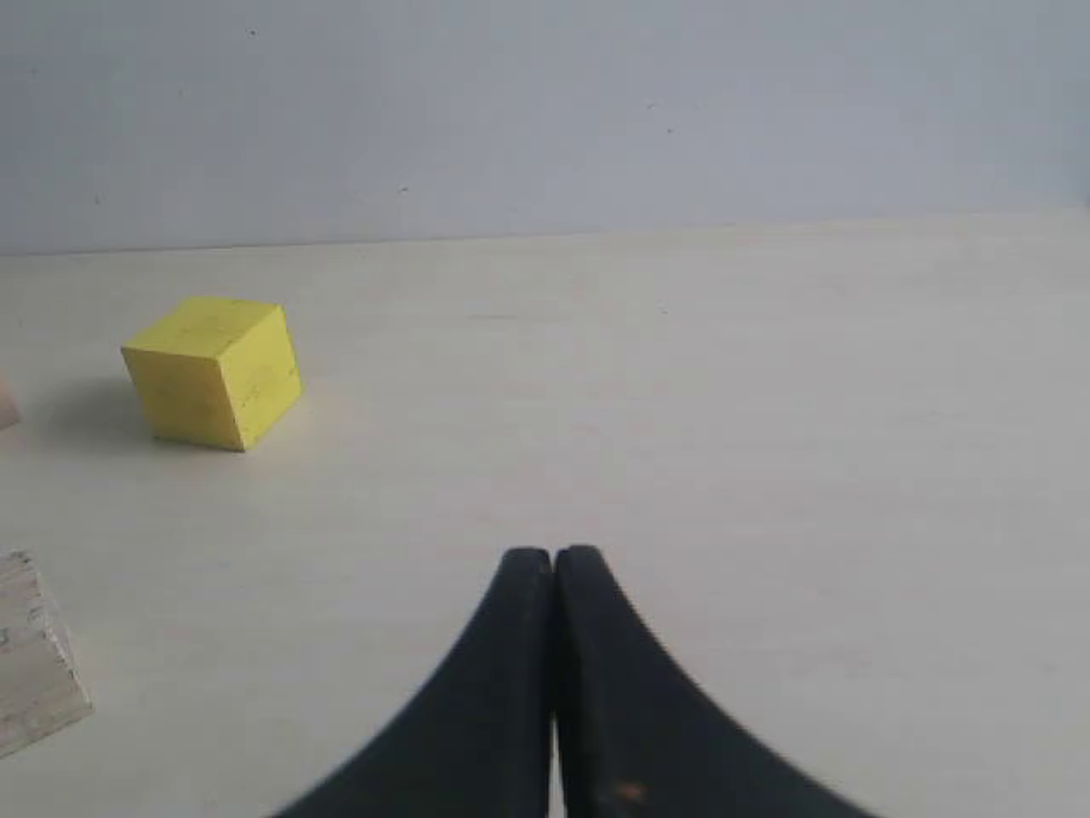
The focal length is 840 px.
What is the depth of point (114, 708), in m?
0.33
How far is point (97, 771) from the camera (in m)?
0.31
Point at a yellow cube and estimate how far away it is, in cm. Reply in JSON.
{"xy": [213, 370], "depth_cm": 43.8}
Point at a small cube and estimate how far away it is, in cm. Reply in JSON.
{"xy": [43, 697], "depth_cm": 31.0}
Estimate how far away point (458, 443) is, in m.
0.46
